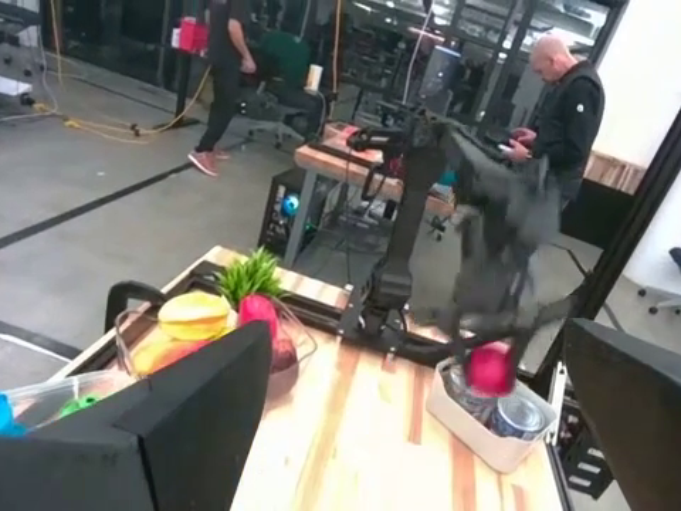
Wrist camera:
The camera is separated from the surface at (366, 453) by 0.68 meters.
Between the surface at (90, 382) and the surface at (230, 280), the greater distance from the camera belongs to the surface at (230, 280).
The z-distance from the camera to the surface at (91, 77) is 5.20 meters.
